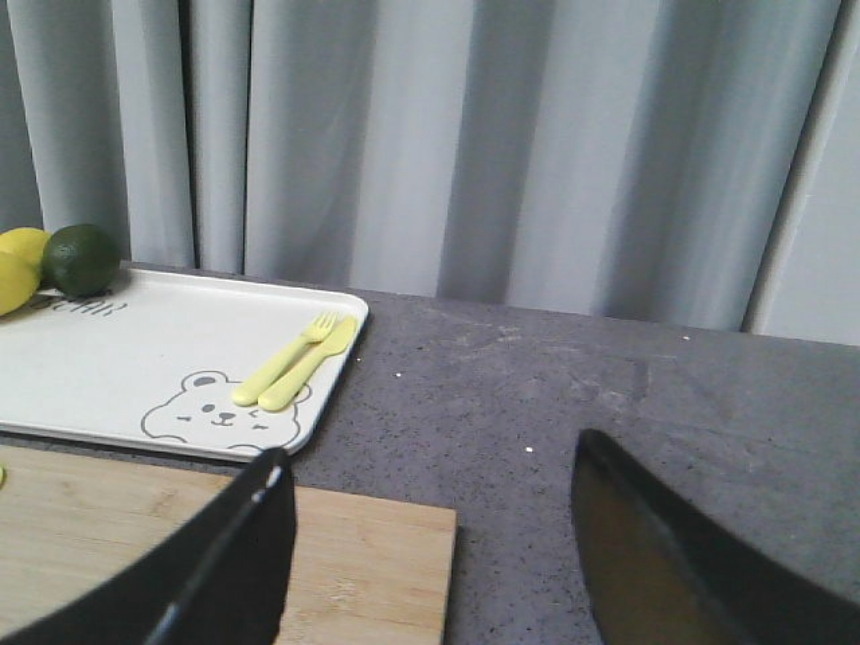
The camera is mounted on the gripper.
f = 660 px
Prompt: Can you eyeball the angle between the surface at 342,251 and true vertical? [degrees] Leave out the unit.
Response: 2

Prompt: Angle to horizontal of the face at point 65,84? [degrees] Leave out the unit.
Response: 88

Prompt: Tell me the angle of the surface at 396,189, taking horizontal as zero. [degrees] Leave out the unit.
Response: 89

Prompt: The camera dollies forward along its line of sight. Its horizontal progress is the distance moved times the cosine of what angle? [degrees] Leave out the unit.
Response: 27

